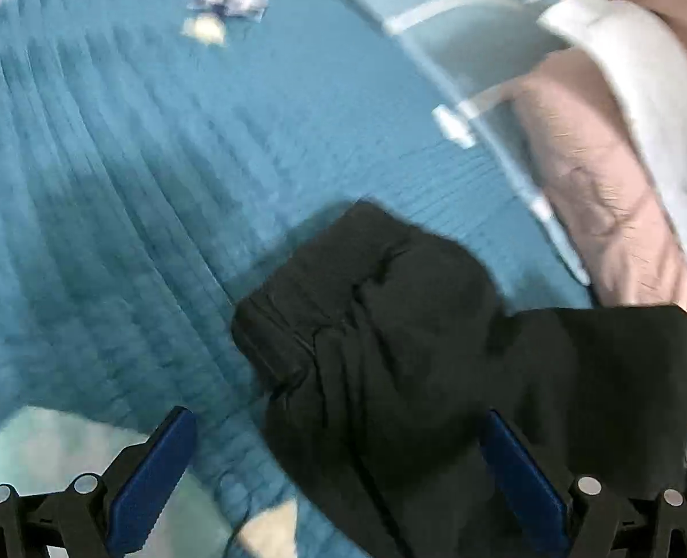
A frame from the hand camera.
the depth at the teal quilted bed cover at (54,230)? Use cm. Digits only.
11.8

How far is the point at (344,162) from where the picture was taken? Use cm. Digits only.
19.9

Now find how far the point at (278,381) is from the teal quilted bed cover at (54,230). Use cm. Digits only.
12.4

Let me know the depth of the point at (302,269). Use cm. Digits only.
14.9

